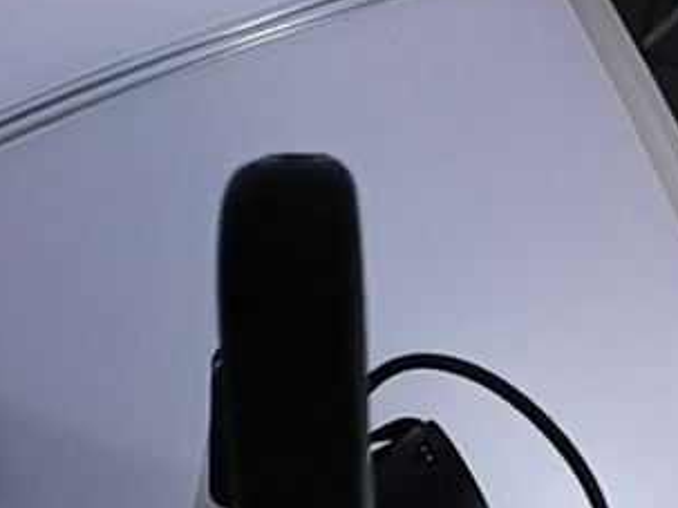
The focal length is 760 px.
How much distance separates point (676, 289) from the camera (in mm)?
940

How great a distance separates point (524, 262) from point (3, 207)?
2.061ft

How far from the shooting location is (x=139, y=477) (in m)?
0.79

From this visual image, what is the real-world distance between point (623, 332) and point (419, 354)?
28.9 centimetres

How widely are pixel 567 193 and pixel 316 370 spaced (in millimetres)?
933

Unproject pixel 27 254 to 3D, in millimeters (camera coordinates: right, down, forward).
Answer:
(-357, -2, 828)

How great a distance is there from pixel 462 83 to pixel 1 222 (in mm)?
593

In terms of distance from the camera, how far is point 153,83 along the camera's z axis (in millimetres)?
895

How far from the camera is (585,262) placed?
0.93 m

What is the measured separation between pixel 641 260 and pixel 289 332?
96.5 cm

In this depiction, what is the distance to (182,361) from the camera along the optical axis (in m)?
0.83

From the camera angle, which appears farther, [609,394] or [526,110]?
[526,110]

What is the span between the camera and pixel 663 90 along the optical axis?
8.592 ft

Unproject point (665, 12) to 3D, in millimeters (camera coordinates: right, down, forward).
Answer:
(1170, -868, 2479)

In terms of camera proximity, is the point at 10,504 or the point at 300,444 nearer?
the point at 300,444

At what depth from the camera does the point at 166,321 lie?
83.4 cm

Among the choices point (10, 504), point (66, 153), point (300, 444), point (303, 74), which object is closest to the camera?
point (300, 444)

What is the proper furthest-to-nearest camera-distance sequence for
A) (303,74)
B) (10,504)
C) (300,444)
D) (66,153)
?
(303,74) → (66,153) → (10,504) → (300,444)

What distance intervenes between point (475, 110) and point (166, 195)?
398 mm

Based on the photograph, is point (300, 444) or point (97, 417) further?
point (97, 417)

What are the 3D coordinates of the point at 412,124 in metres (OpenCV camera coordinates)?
(0.091, -0.160, 0.932)

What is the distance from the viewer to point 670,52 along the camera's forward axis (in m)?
2.55

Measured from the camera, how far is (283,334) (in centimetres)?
6.1
